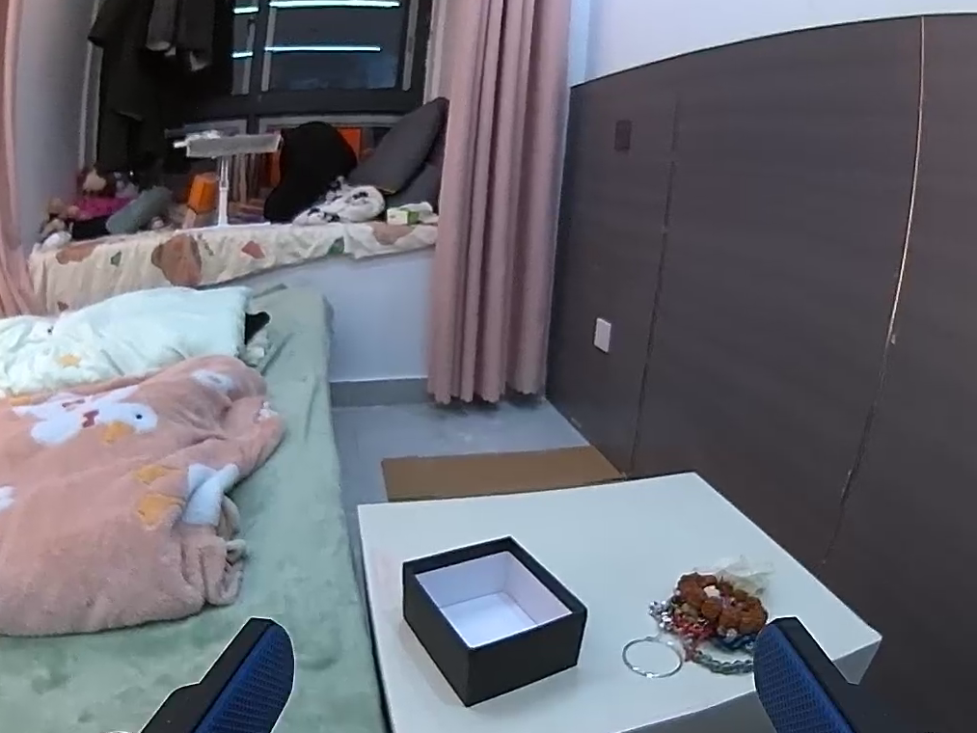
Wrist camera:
Test: the box width greater than 24 centimeters?
1: Yes 2: No
2
How far is the box near (485, 608) away from the plush pink quilt near (83, 507)?
1: 20 centimeters 2: 39 centimeters
2
